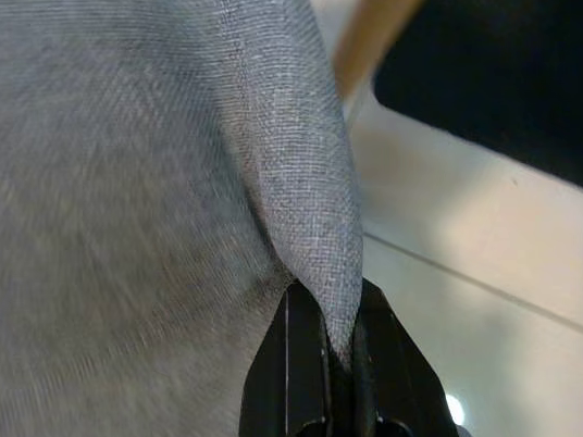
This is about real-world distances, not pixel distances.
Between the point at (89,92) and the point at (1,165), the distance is 24 mm.
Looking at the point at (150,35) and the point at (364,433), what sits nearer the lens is the point at (364,433).
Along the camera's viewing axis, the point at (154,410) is 103 mm out.
